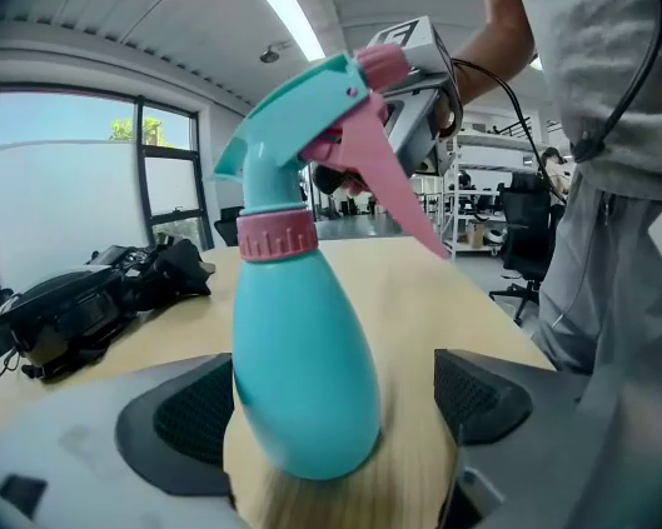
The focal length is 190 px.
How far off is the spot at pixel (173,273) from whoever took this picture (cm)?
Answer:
About 29.6 cm
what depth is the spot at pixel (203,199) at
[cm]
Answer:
About 243.3 cm
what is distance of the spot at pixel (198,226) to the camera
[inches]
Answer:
About 96.8 in
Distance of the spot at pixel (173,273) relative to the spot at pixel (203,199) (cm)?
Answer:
About 284.7 cm
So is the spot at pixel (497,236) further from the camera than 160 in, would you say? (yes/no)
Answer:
No
